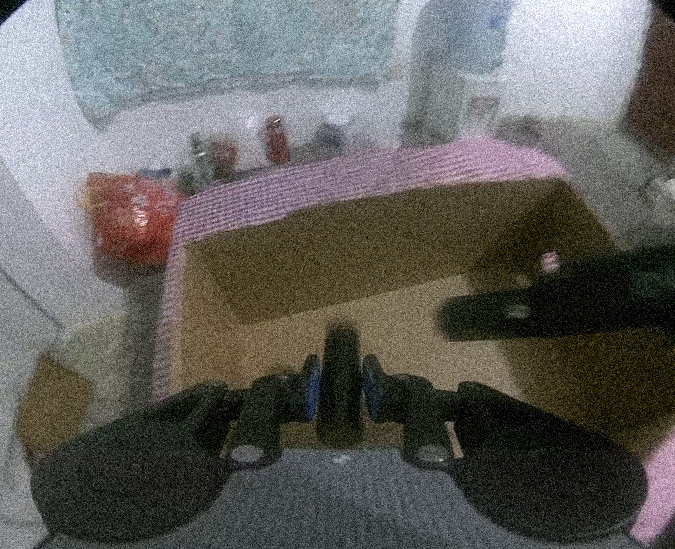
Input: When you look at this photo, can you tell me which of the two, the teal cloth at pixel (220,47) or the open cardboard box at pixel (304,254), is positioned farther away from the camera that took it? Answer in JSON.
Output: {"result": "teal cloth"}
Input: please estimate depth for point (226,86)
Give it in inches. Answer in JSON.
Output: {"result_in": 38.0}
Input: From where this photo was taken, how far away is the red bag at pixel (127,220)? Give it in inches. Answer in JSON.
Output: {"result_in": 27.5}
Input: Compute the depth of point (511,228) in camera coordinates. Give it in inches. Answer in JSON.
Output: {"result_in": 10.1}
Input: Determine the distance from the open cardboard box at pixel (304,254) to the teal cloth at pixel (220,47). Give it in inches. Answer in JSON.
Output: {"result_in": 44.2}
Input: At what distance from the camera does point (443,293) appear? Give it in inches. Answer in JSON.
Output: {"result_in": 11.1}
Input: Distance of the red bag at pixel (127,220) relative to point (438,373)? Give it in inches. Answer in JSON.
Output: {"result_in": 33.3}
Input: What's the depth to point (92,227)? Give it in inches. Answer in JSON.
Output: {"result_in": 29.3}
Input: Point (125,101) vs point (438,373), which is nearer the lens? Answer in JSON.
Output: {"result": "point (438,373)"}
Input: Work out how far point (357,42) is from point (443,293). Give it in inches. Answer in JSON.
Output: {"result_in": 47.3}
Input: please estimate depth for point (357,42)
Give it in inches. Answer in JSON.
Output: {"result_in": 38.0}
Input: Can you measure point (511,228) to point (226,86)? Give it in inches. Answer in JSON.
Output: {"result_in": 46.5}
